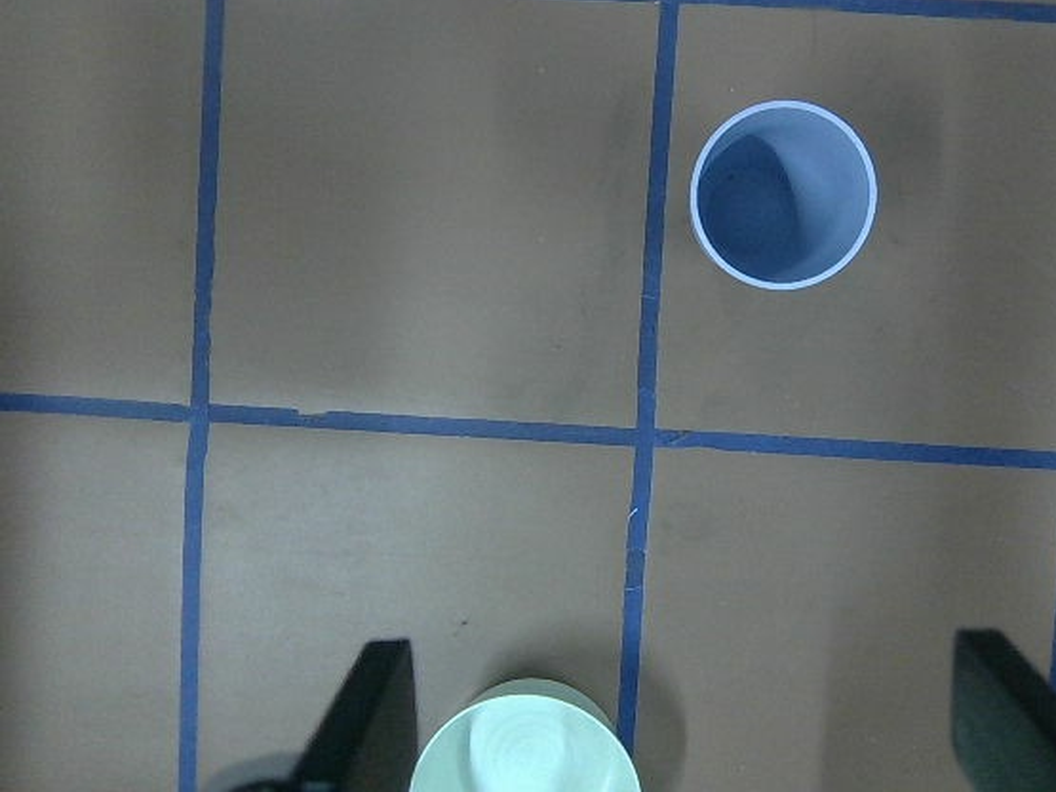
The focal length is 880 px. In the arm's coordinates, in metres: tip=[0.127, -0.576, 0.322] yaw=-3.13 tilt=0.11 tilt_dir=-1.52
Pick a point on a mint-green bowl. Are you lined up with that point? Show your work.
Mint-green bowl: pixel (524, 751)
Spot straight below the gripper: (643, 447)
Offset right in the picture: about -0.070 m
Offset up in the picture: about -0.168 m
Picture right, in the arm's axes = (cos(yaw), sin(yaw)) = (cos(-3.13), sin(-3.13)) = (-1.000, -0.012)
Picture up, in the arm's axes = (-sin(yaw), cos(yaw)) = (0.012, -1.000)
Move = offset right * picture right + offset up * picture up = -0.070 * (-1.000, -0.012) + (-0.168) * (0.012, -1.000) = (0.068, 0.169) m
New position = tip + move = (0.127, -0.576) + (0.068, 0.169) = (0.195, -0.407) m
Distance to move = sqrt(0.068^2 + 0.169^2) = 0.182 m
Lined up (within 0.02 m)? 0.182 >= 0.02, so no
